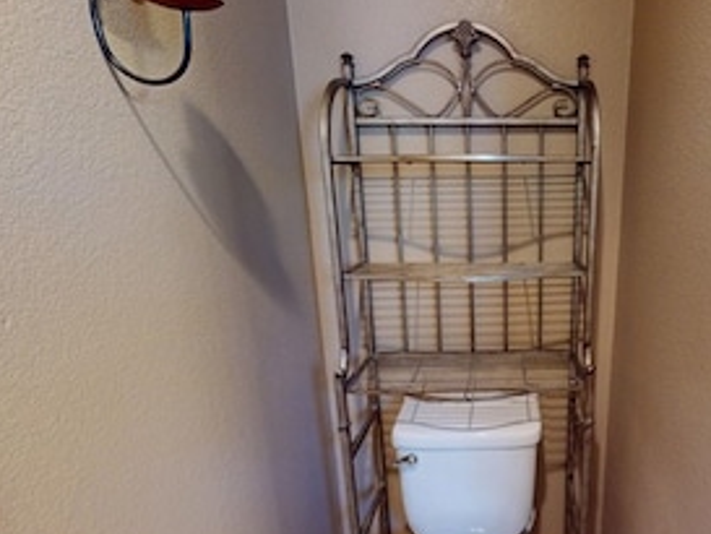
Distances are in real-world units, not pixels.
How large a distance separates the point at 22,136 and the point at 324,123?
0.61 m

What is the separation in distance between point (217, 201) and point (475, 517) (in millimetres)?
1031

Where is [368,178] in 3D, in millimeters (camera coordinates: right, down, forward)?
(75, -235, 1442)

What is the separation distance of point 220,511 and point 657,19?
1.33m

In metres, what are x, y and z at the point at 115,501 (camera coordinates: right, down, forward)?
(-0.30, 0.34, 0.86)

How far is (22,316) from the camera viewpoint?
2.43 ft

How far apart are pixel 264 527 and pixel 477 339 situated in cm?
70

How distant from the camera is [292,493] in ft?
4.65

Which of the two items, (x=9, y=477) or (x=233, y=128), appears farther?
(x=233, y=128)

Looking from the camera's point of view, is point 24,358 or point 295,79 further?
point 295,79

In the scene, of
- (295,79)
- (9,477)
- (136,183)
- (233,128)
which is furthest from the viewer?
(295,79)

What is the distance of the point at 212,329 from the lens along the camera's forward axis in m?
1.10

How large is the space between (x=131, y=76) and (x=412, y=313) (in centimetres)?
88

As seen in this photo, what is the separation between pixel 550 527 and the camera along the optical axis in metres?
1.57

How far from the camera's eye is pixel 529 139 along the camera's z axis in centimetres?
130

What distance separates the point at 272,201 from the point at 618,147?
2.93 feet

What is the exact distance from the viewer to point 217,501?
1094 mm

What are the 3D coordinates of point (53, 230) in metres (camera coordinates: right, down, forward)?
(-0.33, -0.04, 0.78)

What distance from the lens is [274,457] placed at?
132 centimetres

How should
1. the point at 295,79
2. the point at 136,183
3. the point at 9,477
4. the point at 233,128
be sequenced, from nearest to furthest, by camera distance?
the point at 9,477 < the point at 136,183 < the point at 233,128 < the point at 295,79

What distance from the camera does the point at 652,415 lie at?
37.8 inches

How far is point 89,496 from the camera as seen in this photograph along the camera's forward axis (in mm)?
814

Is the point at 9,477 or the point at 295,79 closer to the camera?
the point at 9,477
